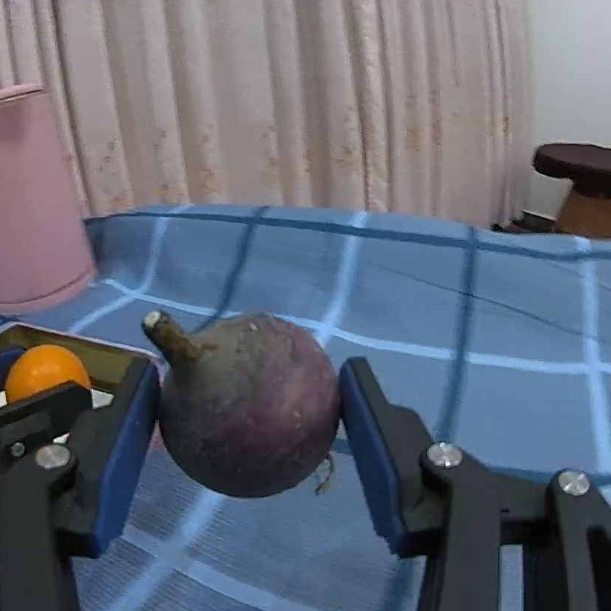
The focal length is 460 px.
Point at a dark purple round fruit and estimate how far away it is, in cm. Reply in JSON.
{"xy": [252, 419], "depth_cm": 9.6}
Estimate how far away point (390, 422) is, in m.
0.089
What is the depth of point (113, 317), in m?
0.410
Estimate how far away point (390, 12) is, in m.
1.411
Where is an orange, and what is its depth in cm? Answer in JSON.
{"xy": [48, 374], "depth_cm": 15.9}
